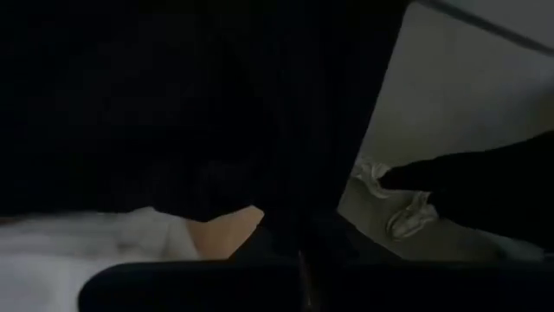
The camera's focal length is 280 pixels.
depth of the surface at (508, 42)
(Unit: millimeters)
1579
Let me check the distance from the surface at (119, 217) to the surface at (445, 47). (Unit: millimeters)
1698
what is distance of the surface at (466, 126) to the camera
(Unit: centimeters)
137.9
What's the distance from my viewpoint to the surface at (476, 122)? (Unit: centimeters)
140.4
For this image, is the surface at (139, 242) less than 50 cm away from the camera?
yes
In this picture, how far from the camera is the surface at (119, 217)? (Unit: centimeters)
21.2
